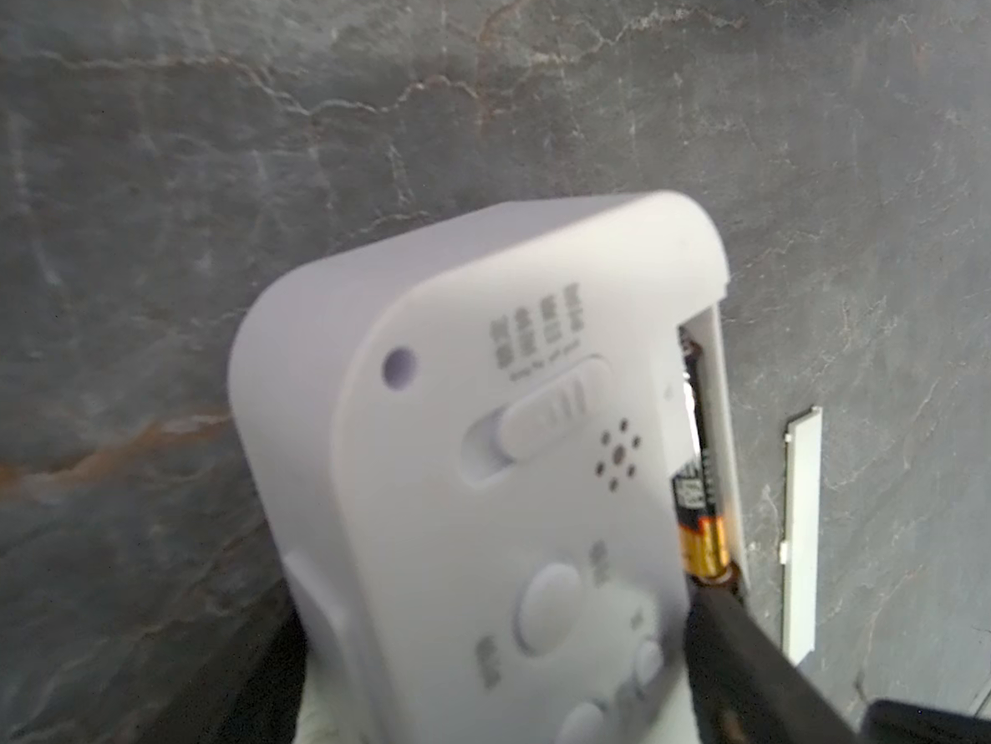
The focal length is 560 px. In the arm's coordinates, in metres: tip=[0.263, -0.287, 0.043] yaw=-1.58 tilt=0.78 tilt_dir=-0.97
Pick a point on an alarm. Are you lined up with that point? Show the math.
Alarm: pixel (498, 463)
Spot straight below the gripper: (482, 627)
Gap right in the picture ≈ -0.015 m (measured in the arm's xy plane; from this camera angle, the point appears right of the landing spot)
Gap up in the picture ≈ 0.035 m
Picture right, in the arm's axes = (cos(yaw), sin(yaw)) = (cos(-1.58), sin(-1.58)) = (-0.009, -1.000)
Picture up, in the arm's axes = (-sin(yaw), cos(yaw)) = (1.000, -0.009)
Move = gap right × picture right + gap up × picture up = -0.015 × (-0.009, -1.000) + 0.035 × (1.000, -0.009) = (0.035, 0.015) m
Target = tip + move = (0.263, -0.287) + (0.035, 0.015) = (0.298, -0.272) m
Length of the move = √(0.035² + 0.015²) = 0.038 m
Lined up (within 0.02 m)? 0.038 ≥ 0.02, so no
